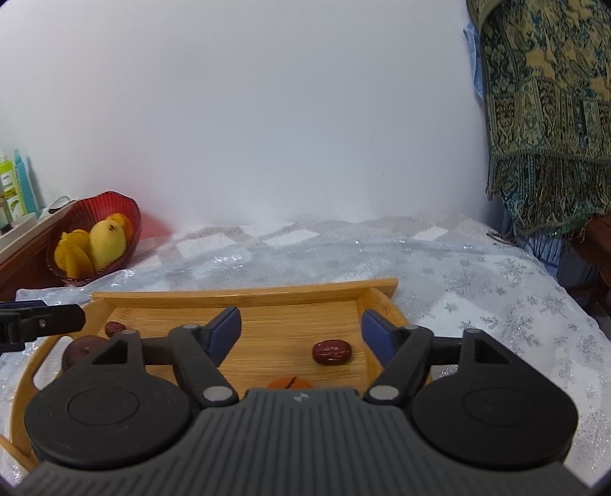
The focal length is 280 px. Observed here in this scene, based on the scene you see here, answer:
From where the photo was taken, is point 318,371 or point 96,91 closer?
point 318,371

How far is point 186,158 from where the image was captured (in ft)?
1.699

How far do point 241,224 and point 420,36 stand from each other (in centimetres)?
52.8

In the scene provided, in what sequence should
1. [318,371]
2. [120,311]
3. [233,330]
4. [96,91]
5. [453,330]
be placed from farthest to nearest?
1. [96,91]
2. [120,311]
3. [453,330]
4. [318,371]
5. [233,330]

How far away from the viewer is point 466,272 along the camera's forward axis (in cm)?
31.4

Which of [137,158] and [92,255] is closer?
[92,255]

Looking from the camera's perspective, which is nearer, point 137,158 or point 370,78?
point 370,78

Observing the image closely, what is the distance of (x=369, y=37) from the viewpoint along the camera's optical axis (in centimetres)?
40.3

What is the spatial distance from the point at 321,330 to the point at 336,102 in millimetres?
402

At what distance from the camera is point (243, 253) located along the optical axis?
42.7 cm

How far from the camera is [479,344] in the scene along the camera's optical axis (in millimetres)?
77

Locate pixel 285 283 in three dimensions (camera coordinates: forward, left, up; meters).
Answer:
(0.339, 0.021, -0.048)

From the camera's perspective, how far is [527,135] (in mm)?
339

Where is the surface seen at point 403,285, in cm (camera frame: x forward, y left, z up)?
(30.9, -11.4, -4.8)

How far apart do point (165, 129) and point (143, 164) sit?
9.5 centimetres

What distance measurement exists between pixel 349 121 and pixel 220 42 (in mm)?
289

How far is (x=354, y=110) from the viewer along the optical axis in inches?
18.58

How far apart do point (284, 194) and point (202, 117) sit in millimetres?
224

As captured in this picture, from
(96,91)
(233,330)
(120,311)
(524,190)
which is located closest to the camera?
(233,330)

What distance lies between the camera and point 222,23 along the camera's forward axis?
1.282ft

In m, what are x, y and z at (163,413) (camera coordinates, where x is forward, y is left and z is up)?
(0.046, 0.029, -0.035)

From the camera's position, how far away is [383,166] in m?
0.520

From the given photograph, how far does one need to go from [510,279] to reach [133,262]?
1.953ft
